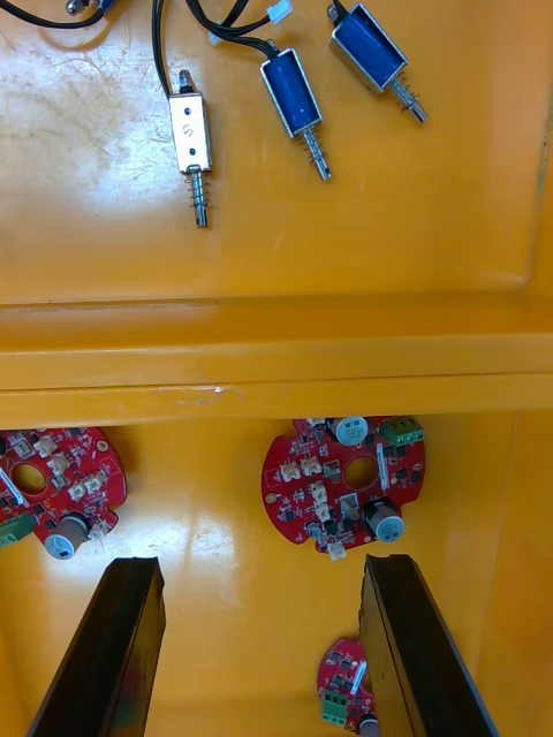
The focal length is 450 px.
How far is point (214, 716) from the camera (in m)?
0.299
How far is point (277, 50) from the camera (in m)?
0.180
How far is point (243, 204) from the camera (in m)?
0.207
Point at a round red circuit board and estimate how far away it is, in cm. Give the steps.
Location: (345, 485)
Opposite edges: (261, 490), (422, 487)
Span in the image = √((422 - 261)² + (490 - 487)²) = 161 px
Physical span ≈ 9.0 cm
Depth = focal length × physical span / span in the image = 450 × 9.0 / 161 = 25.2 cm
